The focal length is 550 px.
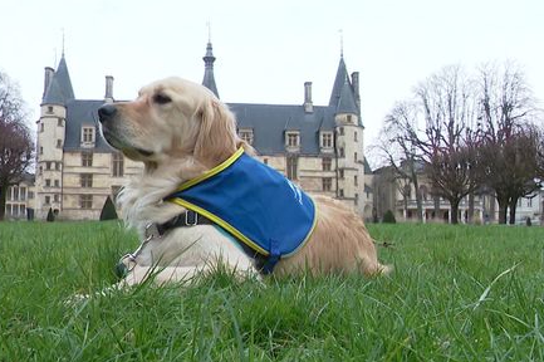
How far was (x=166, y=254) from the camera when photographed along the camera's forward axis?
3.22 meters

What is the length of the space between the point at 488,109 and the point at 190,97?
2020 inches

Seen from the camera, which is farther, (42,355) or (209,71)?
(209,71)

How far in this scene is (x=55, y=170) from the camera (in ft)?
211

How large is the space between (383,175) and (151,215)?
192 ft

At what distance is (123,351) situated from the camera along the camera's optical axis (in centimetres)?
158

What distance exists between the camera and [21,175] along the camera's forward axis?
44105 mm

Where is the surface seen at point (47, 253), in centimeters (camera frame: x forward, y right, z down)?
(430, -179, 57)

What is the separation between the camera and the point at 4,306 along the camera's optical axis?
6.95 ft

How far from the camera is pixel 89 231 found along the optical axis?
395 inches

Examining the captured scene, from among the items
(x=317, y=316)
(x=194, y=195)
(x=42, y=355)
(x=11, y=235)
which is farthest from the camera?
(x=11, y=235)

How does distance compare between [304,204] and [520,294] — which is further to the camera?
[304,204]

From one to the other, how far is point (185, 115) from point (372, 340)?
2.36 m

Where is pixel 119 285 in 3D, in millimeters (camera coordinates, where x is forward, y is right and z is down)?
(2435, -680, 469)

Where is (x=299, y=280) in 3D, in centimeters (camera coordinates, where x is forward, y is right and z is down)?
(319, 16, 57)

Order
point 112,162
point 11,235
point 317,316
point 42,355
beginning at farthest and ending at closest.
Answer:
1. point 112,162
2. point 11,235
3. point 317,316
4. point 42,355

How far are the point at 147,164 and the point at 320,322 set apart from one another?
2.03 m

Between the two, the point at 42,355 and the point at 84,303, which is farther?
the point at 84,303

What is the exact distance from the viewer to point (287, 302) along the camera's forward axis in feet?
7.51

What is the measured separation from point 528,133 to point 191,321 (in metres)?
43.9

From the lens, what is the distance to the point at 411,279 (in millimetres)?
3212

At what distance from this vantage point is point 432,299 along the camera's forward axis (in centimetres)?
250

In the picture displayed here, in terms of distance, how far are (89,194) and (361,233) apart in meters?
65.4
